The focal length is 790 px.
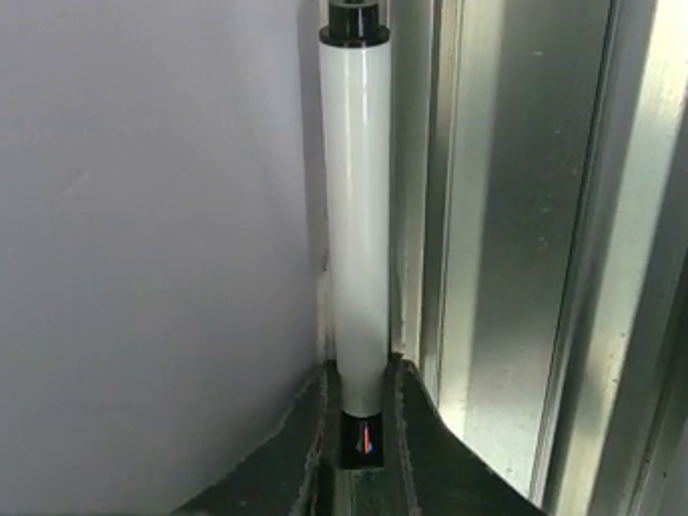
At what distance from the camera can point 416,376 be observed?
0.132 metres

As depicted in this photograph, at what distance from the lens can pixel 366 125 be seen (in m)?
0.109

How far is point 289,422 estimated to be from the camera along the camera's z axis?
0.358ft

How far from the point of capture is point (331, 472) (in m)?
0.091

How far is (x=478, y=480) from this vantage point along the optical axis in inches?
3.47

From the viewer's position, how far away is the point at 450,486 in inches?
3.39

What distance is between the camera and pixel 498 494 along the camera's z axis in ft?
0.277
